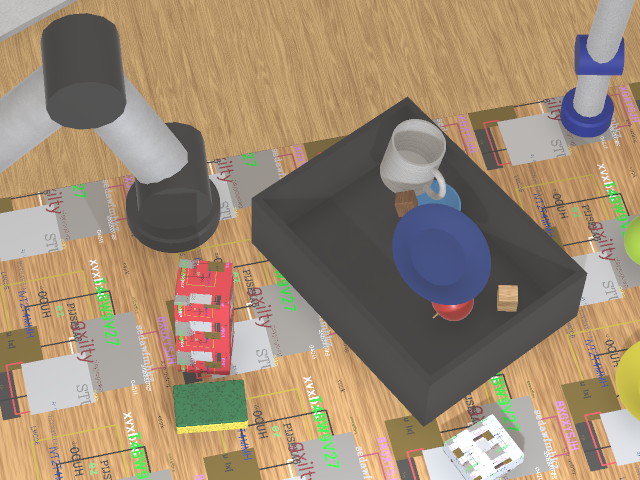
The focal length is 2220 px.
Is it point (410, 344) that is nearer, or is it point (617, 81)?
point (410, 344)

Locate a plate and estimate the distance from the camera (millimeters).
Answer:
(441, 254), 3219 millimeters

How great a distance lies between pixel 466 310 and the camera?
321.7 centimetres

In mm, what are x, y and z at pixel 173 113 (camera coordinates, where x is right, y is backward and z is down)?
(-283, -4278, -244)

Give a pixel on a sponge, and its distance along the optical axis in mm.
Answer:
[210, 406], 3161 mm

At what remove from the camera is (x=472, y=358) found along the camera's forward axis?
3119 mm

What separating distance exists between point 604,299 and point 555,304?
0.471 feet

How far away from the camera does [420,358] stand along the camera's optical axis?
324.1 cm

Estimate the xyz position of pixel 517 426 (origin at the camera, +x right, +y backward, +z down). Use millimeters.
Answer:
(284, -3188, 268)

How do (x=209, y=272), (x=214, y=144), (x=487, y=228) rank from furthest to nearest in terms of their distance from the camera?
(x=214, y=144) > (x=487, y=228) > (x=209, y=272)

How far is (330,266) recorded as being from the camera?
3.32m

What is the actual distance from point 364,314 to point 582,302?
366mm

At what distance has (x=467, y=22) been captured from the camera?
441.9cm

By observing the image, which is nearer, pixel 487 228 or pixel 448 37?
pixel 487 228

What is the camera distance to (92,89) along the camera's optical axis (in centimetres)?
298.0

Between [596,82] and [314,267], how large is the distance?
542 mm

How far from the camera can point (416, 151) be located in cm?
332.7

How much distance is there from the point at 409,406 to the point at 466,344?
141 mm

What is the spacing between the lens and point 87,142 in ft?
13.90
